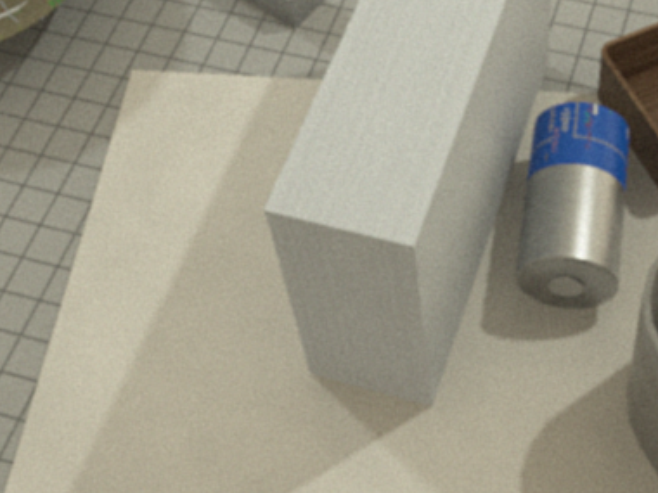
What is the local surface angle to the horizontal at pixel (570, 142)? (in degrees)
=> 10°.
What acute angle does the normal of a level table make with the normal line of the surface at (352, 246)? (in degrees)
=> 90°.
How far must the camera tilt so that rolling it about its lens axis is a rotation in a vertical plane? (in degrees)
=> 58°.
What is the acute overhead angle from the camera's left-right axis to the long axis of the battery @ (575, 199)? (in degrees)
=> 79°.
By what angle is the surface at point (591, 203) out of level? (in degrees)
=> 20°.
